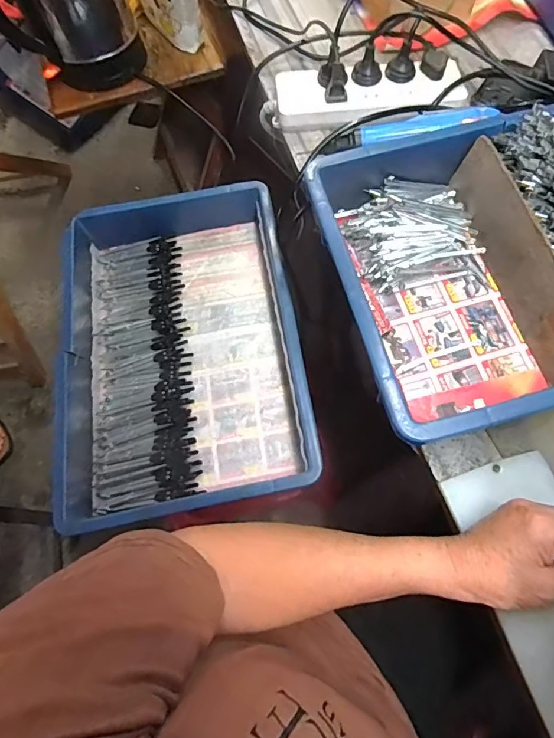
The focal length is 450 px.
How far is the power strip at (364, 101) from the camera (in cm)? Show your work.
Edge pixels: (276, 106), (467, 89)
True span ≈ 23.8 cm
Apparent span = √((467 - 276)² + (106 - 89)²) = 192 px
Distance from the camera = focal length × true span / apparent span = 450 × 23.8 / 192 = 55.8 cm
